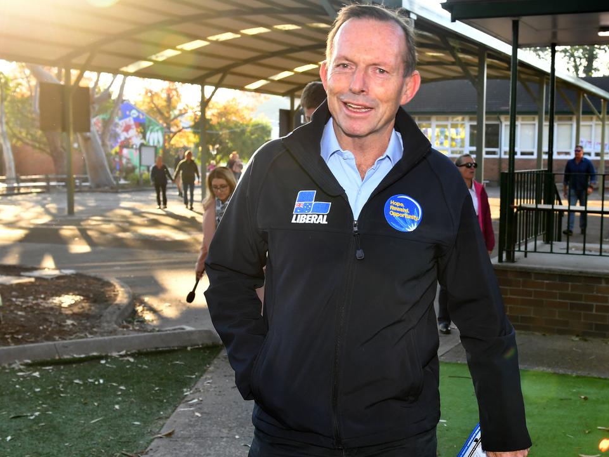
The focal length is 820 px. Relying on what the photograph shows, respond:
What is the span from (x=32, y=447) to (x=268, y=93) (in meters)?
22.0

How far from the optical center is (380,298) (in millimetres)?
2191

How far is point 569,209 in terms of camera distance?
939 centimetres

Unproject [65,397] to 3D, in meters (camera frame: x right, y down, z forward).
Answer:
(-1.75, 1.24, 6.03)

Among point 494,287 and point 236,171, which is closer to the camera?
point 494,287

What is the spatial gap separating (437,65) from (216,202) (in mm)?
14072

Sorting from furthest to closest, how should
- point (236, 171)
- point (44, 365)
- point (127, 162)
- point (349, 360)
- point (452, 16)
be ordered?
point (127, 162) > point (236, 171) > point (452, 16) > point (44, 365) > point (349, 360)

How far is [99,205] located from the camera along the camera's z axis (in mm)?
28806

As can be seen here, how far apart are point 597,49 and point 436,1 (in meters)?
66.9

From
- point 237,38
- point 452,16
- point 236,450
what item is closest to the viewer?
point 236,450

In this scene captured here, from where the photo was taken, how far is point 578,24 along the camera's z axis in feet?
28.9

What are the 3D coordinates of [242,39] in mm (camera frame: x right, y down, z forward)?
(-1355, -4155, 17991)

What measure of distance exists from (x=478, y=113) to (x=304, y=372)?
1508cm

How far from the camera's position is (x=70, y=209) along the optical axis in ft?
74.5

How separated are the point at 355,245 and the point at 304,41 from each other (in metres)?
17.0

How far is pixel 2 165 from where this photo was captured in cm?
6128

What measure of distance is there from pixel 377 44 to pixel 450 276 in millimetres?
698

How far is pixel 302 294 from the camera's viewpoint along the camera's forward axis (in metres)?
2.22

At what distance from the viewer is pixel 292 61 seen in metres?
21.1

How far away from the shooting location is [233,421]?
18.3 feet

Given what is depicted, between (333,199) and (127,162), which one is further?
(127,162)

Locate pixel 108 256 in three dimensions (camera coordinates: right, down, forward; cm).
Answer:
(-343, 49, 1438)

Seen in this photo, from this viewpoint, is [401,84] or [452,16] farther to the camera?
[452,16]
